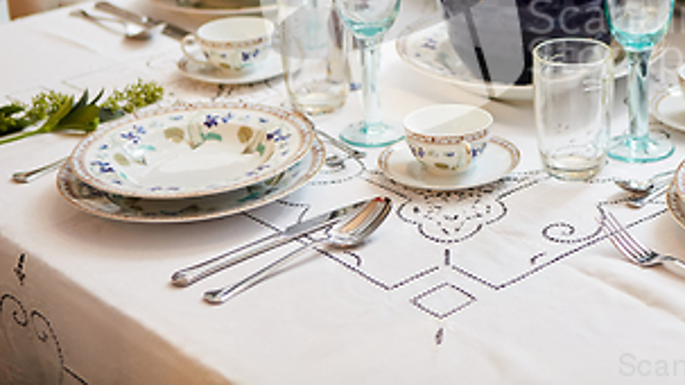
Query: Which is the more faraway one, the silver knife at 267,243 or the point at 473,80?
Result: point at 473,80
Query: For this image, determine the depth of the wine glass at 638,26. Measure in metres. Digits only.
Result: 1.84
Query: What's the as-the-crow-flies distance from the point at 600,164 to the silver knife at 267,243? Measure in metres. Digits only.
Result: 0.34
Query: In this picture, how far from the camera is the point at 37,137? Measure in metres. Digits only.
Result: 1.96
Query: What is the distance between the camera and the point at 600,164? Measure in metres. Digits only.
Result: 1.85
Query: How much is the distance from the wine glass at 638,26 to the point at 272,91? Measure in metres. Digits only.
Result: 0.47
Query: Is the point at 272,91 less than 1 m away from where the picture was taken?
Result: No
